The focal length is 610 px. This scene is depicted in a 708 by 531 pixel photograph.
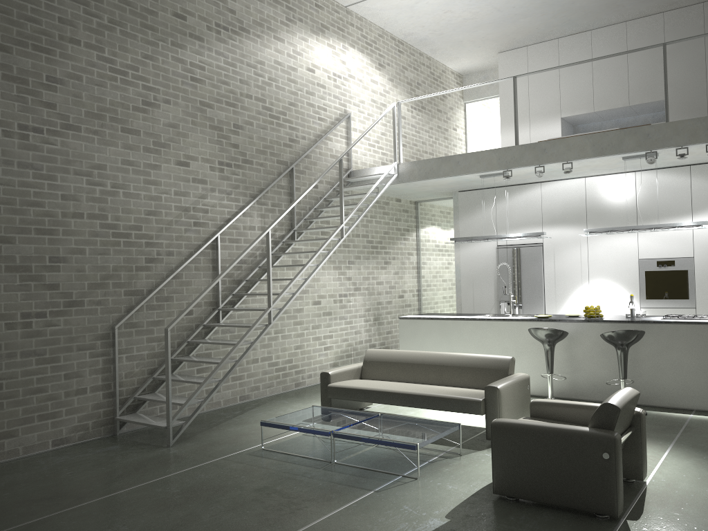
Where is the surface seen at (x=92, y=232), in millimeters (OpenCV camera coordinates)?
(-2662, -334, 6236)

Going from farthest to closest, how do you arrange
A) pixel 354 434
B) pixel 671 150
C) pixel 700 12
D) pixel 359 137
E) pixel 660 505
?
pixel 700 12
pixel 359 137
pixel 671 150
pixel 354 434
pixel 660 505

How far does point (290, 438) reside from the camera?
6.01m

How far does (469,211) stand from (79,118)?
20.7 ft

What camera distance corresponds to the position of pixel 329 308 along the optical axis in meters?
9.39

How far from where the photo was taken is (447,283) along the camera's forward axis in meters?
11.3

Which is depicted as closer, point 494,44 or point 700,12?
point 700,12

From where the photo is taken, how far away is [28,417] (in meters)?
5.66

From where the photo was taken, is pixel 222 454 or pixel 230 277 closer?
pixel 222 454

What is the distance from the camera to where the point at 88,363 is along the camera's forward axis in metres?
6.15

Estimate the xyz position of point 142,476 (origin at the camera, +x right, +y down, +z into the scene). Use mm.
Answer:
(-1716, 1705, 4965)

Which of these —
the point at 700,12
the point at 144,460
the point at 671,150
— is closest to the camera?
the point at 144,460

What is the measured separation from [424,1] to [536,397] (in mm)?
6437

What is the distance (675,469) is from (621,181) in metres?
5.22

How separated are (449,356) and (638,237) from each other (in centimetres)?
401

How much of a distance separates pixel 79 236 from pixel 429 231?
6.82 metres

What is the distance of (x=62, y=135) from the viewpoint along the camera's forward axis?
601cm

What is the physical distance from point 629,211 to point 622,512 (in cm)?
593

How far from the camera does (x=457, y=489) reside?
446 centimetres

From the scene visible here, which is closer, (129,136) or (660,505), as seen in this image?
(660,505)

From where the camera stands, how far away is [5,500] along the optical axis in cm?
447

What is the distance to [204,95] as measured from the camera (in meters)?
7.51

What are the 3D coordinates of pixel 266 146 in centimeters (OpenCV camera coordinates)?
(-119, -163, 838)
